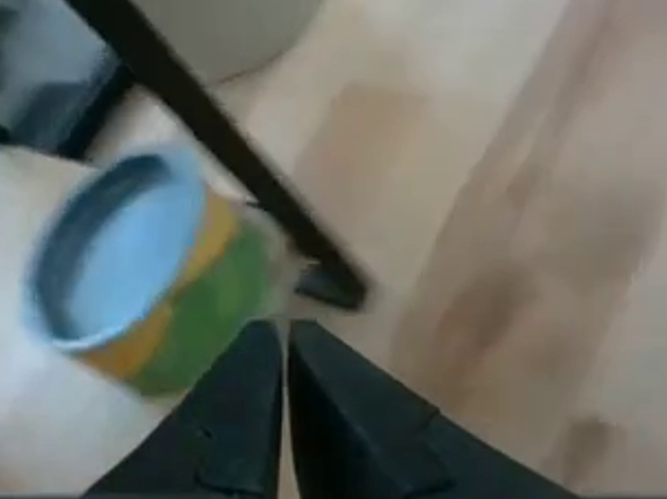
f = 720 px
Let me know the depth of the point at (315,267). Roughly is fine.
~20 cm.
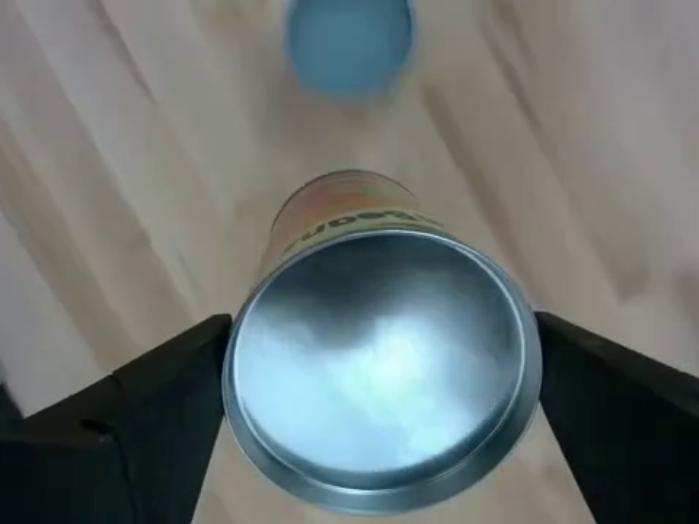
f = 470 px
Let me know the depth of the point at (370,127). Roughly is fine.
~27 cm.
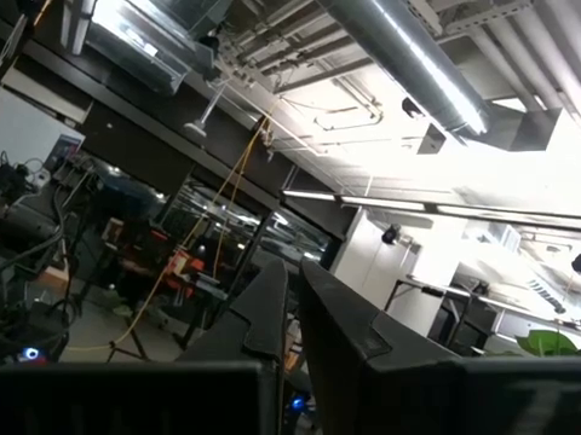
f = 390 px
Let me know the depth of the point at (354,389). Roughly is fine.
~6 cm.
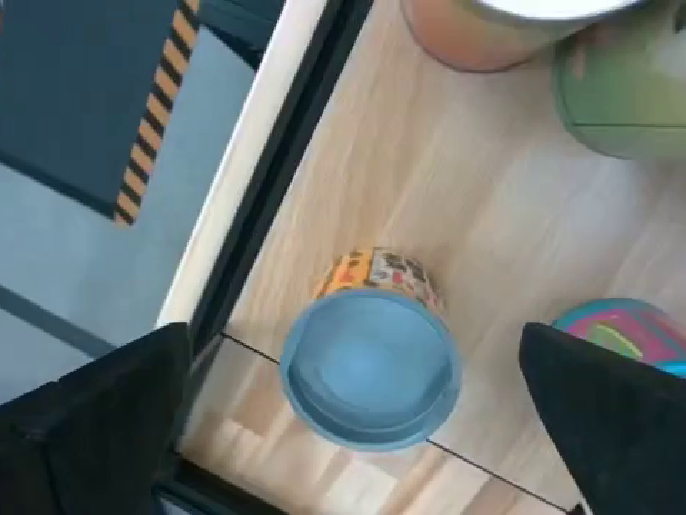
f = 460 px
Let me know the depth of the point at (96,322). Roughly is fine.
~128 cm.
